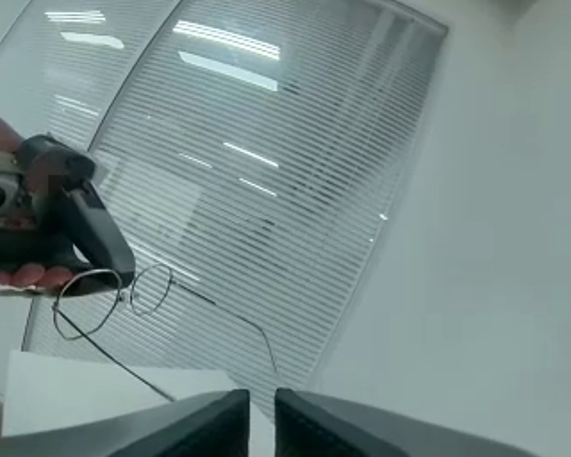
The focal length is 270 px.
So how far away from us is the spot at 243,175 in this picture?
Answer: 83.0 centimetres.
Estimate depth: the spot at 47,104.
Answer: 82.6 centimetres.
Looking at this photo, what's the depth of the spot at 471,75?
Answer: 83.9 centimetres.
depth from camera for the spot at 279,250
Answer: 81.3 centimetres.
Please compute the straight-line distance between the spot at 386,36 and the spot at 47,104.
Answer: 138.1 centimetres.
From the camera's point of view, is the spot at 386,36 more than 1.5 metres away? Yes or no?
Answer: No.
